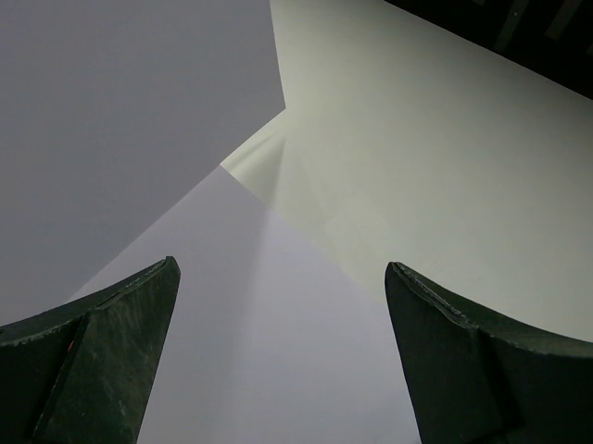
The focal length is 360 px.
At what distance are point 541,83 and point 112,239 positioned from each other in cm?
167.5

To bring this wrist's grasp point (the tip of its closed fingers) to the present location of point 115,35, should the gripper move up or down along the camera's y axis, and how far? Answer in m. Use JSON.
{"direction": "up", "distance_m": 0.388}

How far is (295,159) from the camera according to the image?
132.4 cm

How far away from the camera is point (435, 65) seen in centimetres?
150.0

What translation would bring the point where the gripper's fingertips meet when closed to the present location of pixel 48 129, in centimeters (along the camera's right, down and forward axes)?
(-49.3, -20.9, 57.7)

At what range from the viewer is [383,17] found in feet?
5.387

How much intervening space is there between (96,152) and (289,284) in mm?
615

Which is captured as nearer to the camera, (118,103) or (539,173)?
(118,103)

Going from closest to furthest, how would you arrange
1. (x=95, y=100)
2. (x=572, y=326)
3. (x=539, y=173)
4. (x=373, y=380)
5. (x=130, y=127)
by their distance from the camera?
1. (x=95, y=100)
2. (x=130, y=127)
3. (x=373, y=380)
4. (x=572, y=326)
5. (x=539, y=173)

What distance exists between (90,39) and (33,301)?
73.5 cm

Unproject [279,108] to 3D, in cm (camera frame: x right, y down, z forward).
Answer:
(-5.6, -41.3, 129.0)

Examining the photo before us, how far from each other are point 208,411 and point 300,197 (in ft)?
2.310

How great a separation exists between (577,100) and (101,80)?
1625 millimetres

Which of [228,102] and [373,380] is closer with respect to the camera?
[373,380]

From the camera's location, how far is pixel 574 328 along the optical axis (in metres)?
1.031

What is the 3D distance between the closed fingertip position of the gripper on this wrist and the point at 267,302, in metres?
0.935

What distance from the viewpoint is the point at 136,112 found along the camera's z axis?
84.9cm

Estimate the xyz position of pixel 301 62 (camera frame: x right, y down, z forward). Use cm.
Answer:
(2.7, -69.0, 153.6)

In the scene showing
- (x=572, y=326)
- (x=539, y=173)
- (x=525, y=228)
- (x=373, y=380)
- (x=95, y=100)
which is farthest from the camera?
(x=539, y=173)

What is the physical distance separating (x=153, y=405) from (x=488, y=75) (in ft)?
5.482

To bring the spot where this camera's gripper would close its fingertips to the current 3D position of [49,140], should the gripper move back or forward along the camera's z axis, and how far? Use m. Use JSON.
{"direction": "forward", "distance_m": 0.589}

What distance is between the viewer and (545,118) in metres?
1.350

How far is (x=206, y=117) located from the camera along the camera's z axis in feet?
3.380

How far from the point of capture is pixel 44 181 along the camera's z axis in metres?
0.790

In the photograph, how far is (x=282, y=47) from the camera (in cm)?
157.8

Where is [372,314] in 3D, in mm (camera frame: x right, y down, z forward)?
(221, 258, 1042)

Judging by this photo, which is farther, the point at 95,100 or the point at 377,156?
the point at 377,156
